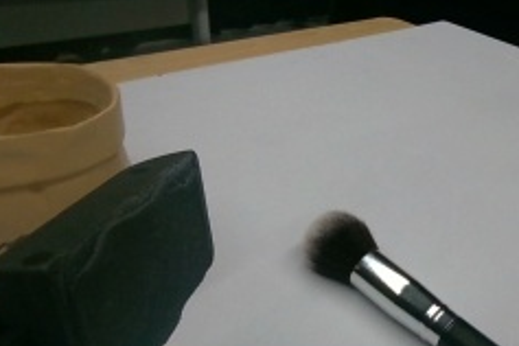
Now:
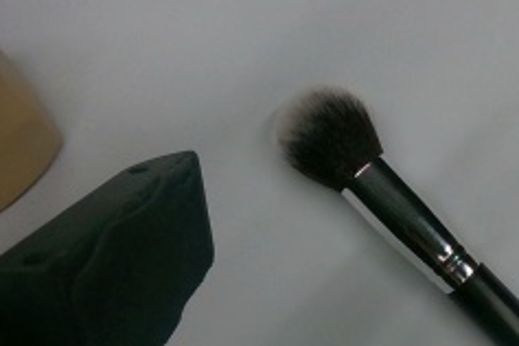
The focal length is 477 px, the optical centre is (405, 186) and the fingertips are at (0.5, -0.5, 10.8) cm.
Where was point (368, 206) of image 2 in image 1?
[368, 280]
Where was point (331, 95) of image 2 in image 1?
[338, 213]
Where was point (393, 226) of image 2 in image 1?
[387, 292]
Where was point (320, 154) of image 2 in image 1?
[332, 253]
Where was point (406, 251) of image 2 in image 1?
[398, 311]
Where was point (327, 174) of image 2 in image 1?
[338, 267]
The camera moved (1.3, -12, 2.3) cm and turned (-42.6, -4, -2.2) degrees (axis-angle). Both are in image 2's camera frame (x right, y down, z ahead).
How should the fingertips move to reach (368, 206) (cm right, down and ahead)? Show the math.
Match in image 1: (368, 280)
Lens distortion: small
With the camera's turn undone = (368, 280) rotated by (42.6, 4, 2.2) degrees = (404, -107)
Parallax in y = -107 - 206 = -313 px
Pixels from centre = -107 - 186 = -293 px
Depth = (focal length * move down - pixels from centre * move ahead) / parallax = (477 * (-12) - (-293) * 2.3) / (-313) = (-5724 - (-673.9)) / (-313) = -5050.1 / (-313) = 16.1 cm
Right of the camera = (x - centre x) * depth / focal length = (368 - 405) * 16.1 / 477 = -1.2 cm
Down from the camera = (y - centre y) * depth / focal length = (206 - 186) * 16.1 / 477 = 0.7 cm
Offset = (right, down, depth) - fingertips = (-1.2, 0.7, 16.1) - (0.5, -0.5, 10.8) = (-1.7, 1.2, 5.3) cm
Would closing now pinch that exact spot? no
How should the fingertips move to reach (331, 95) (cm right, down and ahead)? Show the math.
Match in image 1: (338, 213)
Lens distortion: small
With the camera's turn undone = (338, 213) rotated by (42.6, 4, 2.2) degrees = (366, -207)
Parallax in y = -207 - 95 = -302 px
Pixels from centre = -207 - 186 = -393 px
Depth = (focal length * move down - pixels from centre * move ahead) / parallax = (477 * (-12) - (-393) * 2.3) / (-302) = (-5724 - (-903.9)) / (-302) = -4820.1 / (-302) = 16.0 cm
Right of the camera = (x - centre x) * depth / focal length = (331 - 405) * 16.0 / 477 = -2.5 cm
Down from the camera = (y - centre y) * depth / focal length = (95 - 186) * 16.0 / 477 = -3.1 cm
Offset = (right, down, depth) - fingertips = (-2.5, -3.1, 16.0) - (0.5, -0.5, 10.8) = (-3.0, -2.6, 5.2) cm
Would closing now pinch that exact spot? no
